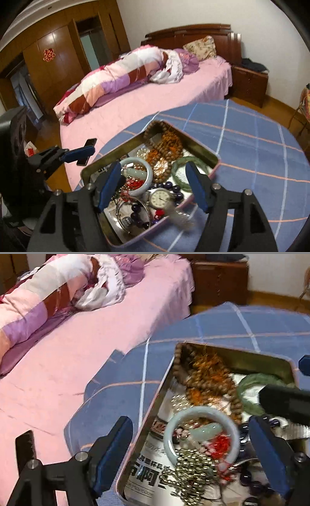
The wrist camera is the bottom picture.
greater camera distance (the shallow metal tin seen at <291, 369>, the pink bed seen at <74, 355>): The pink bed
depth diff the blue checked cloth seen at <249, 325> - point <206, 476>: 178 millimeters
estimated depth of point <291, 255>: 1268 millimeters
est. distance the pink bed seen at <74, 355> to the blue checked cloth seen at <249, 325>: 537 millimeters
farther from camera (point <295, 456> vs point <221, 482>): Point <221, 482>
depth of point <194, 415>: 181 millimeters
deeper of point <301, 337> and point <196, 458>: Point <301, 337>
